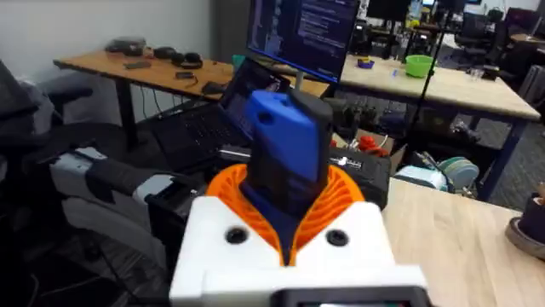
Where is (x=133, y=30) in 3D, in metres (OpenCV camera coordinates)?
(-1.100, -0.915, 2.397)

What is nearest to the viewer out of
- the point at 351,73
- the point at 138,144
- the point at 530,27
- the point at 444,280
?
the point at 444,280

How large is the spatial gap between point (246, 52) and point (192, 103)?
0.778 m

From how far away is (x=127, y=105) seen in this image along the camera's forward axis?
7.670 feet

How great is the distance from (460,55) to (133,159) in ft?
21.074

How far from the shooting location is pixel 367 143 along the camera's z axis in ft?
3.918

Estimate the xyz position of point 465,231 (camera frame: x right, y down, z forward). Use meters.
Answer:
(0.420, 0.183, 0.691)

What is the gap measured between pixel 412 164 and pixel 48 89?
2.051m

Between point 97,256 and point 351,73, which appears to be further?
point 351,73

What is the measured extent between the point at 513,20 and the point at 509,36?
406 millimetres

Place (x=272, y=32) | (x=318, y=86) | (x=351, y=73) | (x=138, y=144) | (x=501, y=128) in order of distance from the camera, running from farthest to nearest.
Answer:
(x=501, y=128) → (x=138, y=144) → (x=351, y=73) → (x=318, y=86) → (x=272, y=32)

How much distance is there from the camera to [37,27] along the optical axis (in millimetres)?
1780

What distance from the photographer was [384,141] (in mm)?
1194

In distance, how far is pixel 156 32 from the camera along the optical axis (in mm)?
2619

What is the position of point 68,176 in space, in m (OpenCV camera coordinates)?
(-0.290, 0.039, 0.435)

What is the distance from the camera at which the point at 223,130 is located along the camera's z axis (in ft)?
3.268

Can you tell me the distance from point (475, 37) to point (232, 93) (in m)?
6.756

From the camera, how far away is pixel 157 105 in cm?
298.1

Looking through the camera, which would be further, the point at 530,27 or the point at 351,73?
the point at 530,27

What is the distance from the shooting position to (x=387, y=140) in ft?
3.951

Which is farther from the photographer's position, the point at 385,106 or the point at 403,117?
the point at 385,106

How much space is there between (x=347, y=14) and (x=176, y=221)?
1.206 meters

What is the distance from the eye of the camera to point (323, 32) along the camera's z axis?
4.566ft
